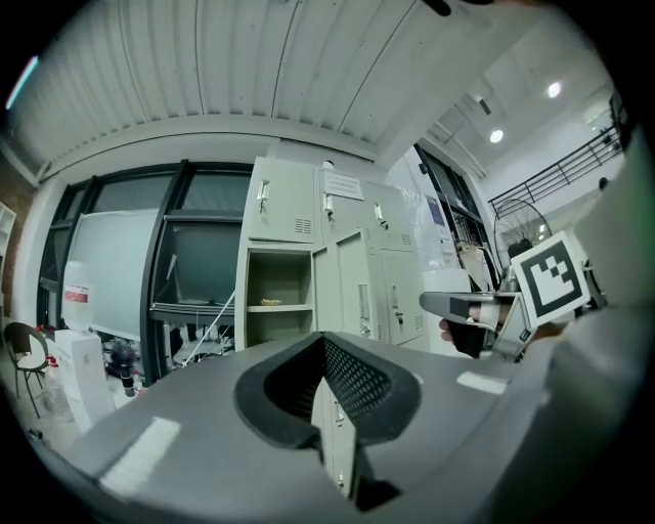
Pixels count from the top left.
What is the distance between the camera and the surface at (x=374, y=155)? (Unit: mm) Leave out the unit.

1551

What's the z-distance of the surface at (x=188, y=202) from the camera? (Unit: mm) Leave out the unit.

1234

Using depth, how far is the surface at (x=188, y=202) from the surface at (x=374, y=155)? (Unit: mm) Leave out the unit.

2106

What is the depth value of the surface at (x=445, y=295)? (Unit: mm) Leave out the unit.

154

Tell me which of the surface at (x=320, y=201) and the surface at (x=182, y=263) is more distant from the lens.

surface at (x=182, y=263)

